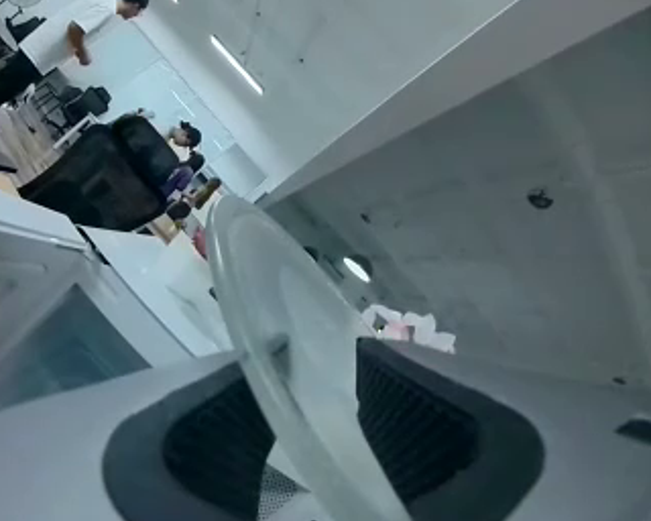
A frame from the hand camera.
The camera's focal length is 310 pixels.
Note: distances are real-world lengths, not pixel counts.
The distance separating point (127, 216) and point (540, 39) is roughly 1.68 meters.
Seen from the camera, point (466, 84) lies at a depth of 1.01 meters.
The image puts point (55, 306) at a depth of 0.21 meters.
